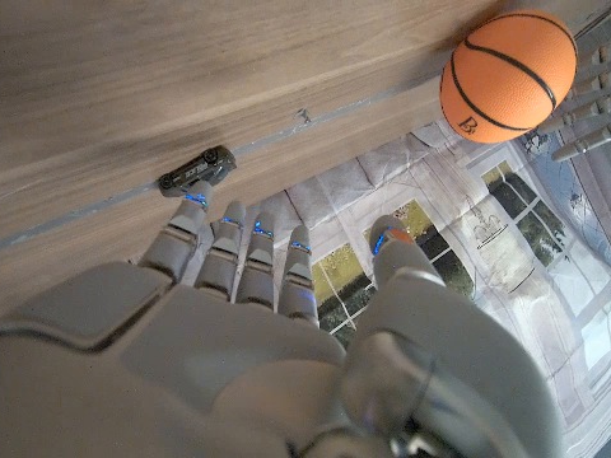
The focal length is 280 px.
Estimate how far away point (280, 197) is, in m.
0.581
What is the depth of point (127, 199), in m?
0.260
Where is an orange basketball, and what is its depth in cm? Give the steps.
Position in the image: (508, 75)
Opposite edges: (474, 30), (541, 120)
Size in the image = sqrt((541 - 474)**2 + (120 - 30)**2) = 112 px
Physical size ~ 10.7 cm
Distance from the camera = focal length * physical size / size in the image = 280 * 10.7 / 112 = 26.8 cm
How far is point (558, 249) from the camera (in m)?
0.678
